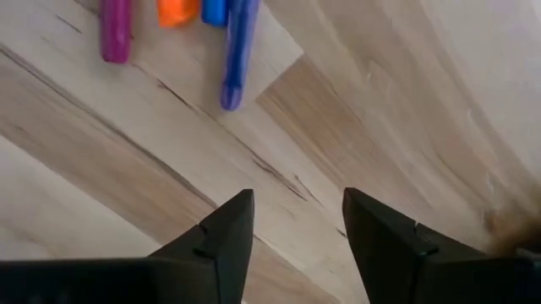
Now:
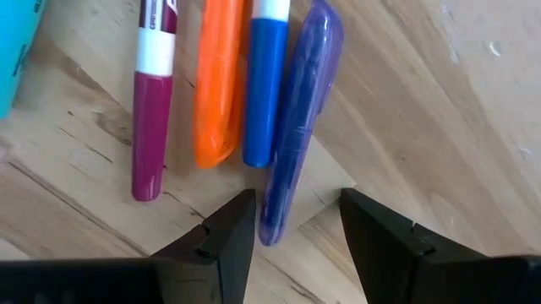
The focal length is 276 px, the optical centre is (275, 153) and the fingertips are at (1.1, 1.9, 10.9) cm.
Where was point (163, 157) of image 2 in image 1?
[130, 25]
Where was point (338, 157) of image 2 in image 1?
[286, 25]
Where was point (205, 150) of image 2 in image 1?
[168, 7]
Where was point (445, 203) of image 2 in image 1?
[381, 71]
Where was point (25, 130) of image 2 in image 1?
out of view
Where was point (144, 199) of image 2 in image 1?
[114, 60]
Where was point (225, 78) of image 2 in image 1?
out of view
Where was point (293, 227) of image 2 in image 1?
[251, 97]
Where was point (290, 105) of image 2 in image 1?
out of view
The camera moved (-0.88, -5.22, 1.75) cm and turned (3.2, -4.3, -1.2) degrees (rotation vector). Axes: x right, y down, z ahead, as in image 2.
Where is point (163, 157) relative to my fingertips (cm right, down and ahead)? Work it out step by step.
In image 1: (130, 25)
Lens distortion: small
Corrected for the turn = (130, 25) rotated by (-3.2, 4.3, 1.2) degrees = (161, 45)
Shift in y = 45 - 157 = -112 px
Pixels from centre = 45 - 153 = -108 px
Depth = (focal length · move down - pixels from centre · move ahead) / shift = (276 · (-5.22) - (-108) · 1.75) / (-112) = (-1440.72 - (-189)) / (-112) = -1251.72 / (-112) = 11.2 cm
Right of the camera = (x - centre x) · depth / focal length = (163 - 275) · 11.2 / 276 = -4.5 cm
Down from the camera = (y - centre y) · depth / focal length = (157 - 153) · 11.2 / 276 = 0.2 cm
From the fingertips = (right, down, depth) - fingertips = (-4.5, 0.2, 11.2) - (1.1, 1.9, 10.9) = (-5.6, -1.7, 0.3) cm
Between the fingers? no
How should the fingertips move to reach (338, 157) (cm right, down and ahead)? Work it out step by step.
In image 1: (286, 25)
Lens distortion: small
Corrected for the turn = (286, 25) rotated by (-3.2, 4.3, 1.2) degrees = (309, 43)
Shift in y = 43 - 157 = -114 px
Pixels from centre = 43 - 153 = -110 px
Depth = (focal length · move down - pixels from centre · move ahead) / shift = (276 · (-5.22) - (-110) · 1.75) / (-114) = (-1440.72 - (-192.5)) / (-114) = -1248.22 / (-114) = 10.9 cm
Right of the camera = (x - centre x) · depth / focal length = (338 - 275) · 10.9 / 276 = 2.5 cm
Down from the camera = (y - centre y) · depth / focal length = (157 - 153) · 10.9 / 276 = 0.2 cm
From the fingertips = (right, down, depth) - fingertips = (2.5, 0.2, 10.9) - (1.1, 1.9, 10.9) = (1.4, -1.7, 0.0) cm
Between the fingers? maybe
